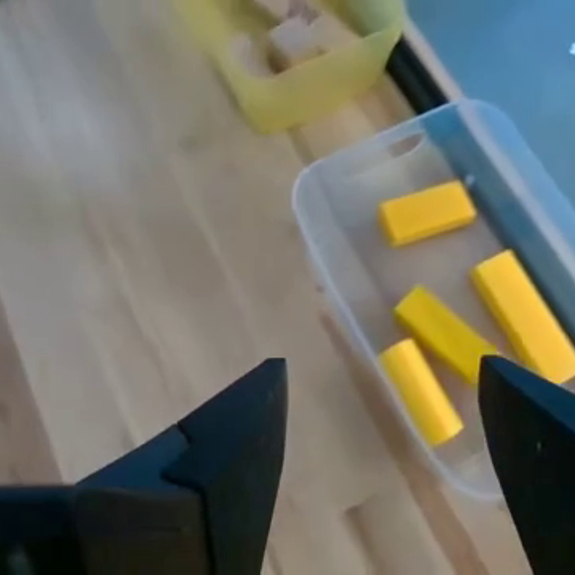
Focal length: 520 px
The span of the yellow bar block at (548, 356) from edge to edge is 3.2 centimeters.
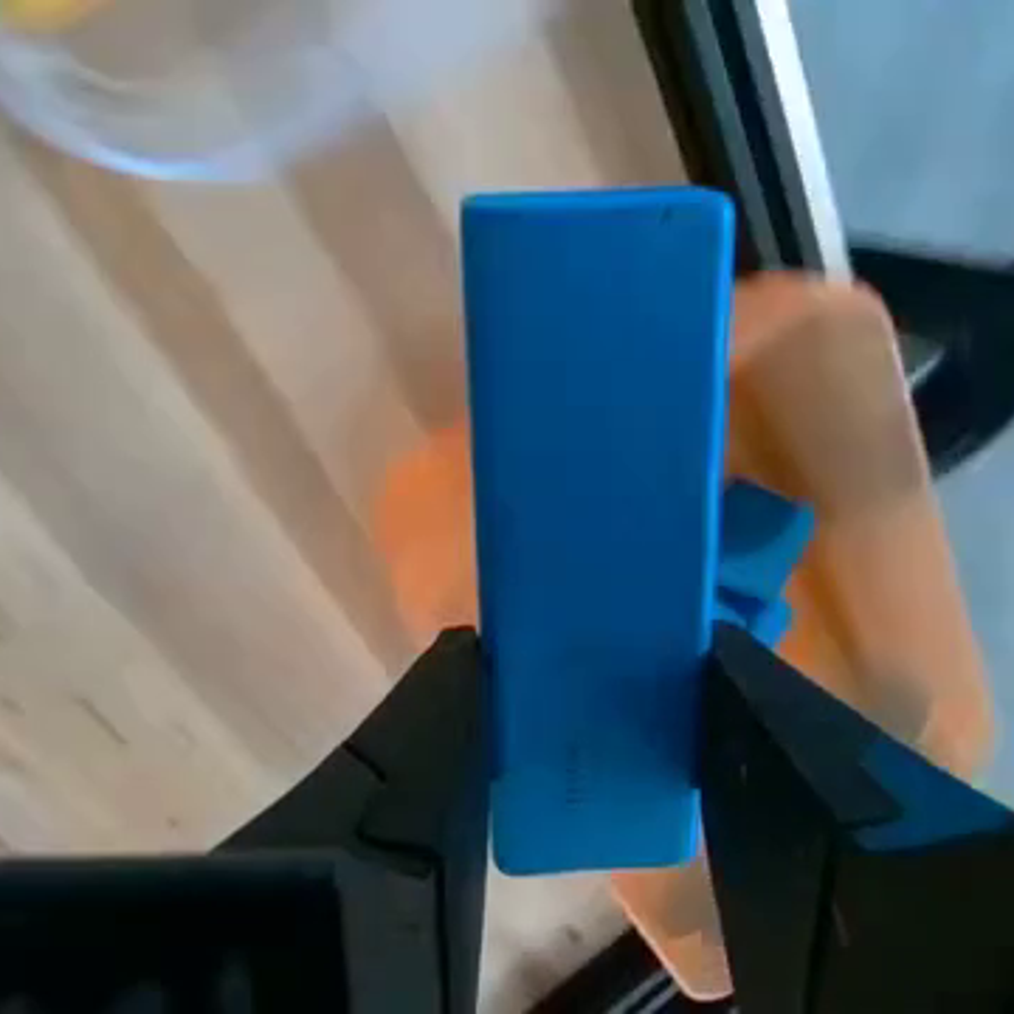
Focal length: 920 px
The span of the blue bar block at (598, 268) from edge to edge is 2.3 centimeters.
